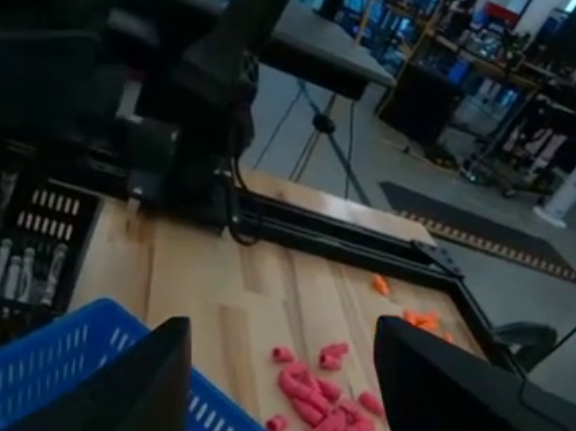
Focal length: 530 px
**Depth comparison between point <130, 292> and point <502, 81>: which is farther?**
Point <502, 81>

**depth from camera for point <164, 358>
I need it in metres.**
Roughly 0.08 m

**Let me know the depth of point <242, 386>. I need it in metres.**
Roughly 0.41 m

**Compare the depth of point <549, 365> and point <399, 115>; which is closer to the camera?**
Point <549, 365>

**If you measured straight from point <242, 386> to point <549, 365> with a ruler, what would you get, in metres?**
Roughly 2.44 m

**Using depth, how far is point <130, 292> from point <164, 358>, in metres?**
Roughly 0.38 m

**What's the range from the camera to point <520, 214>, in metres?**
Roughly 4.21 m

